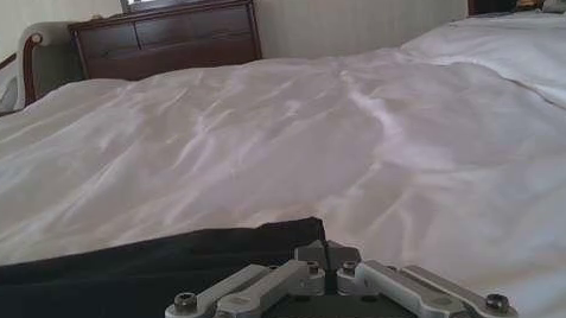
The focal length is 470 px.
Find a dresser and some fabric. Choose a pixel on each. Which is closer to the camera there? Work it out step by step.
Dresser: pixel (214, 32), depth ≈ 292.9 cm
Fabric: pixel (503, 156), depth ≈ 46.0 cm
Depths: 46.0 < 292.9
Answer: fabric
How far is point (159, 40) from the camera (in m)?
2.922
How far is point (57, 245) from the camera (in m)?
0.408
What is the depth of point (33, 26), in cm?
265.1
